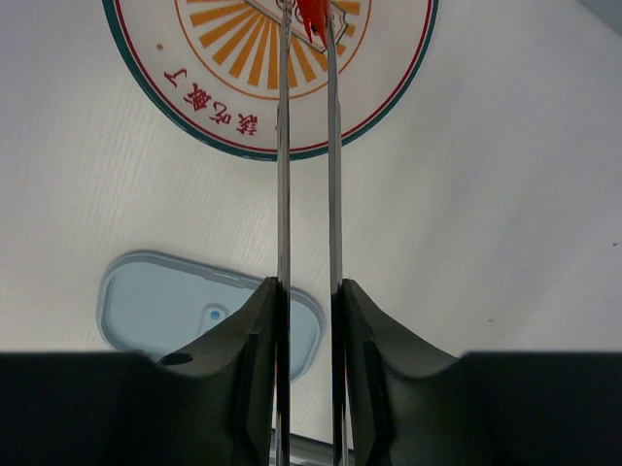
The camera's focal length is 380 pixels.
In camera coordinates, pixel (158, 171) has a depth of 279 millimeters.
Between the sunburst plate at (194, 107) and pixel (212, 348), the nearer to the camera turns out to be pixel (212, 348).
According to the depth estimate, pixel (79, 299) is 313 millimeters from the camera.
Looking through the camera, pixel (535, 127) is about 283 millimeters away.
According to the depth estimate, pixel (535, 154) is 291 millimeters from the camera.
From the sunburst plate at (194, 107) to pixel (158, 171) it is 59 millimeters.
